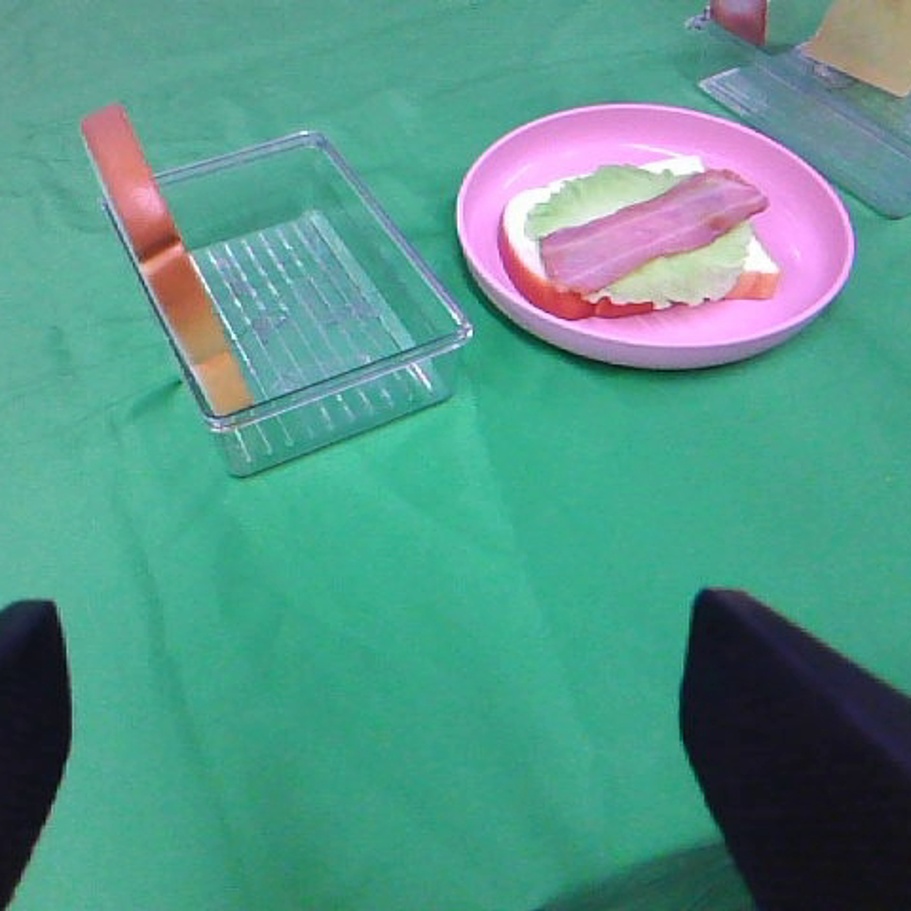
Along the gripper's forward direction, how far do the fingertips have left to the bacon @ 593,255 (millimeters)? Digits only. 388
How far to the left or right of where the gripper is pointing is the bacon @ 593,255 (millimeters)? Digits only. Count right as positive. +122
